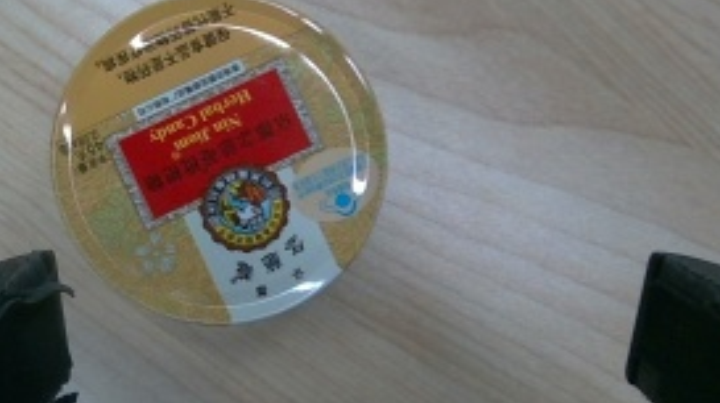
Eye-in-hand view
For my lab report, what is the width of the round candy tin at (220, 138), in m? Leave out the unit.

0.07

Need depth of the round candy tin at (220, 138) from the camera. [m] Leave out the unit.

0.12

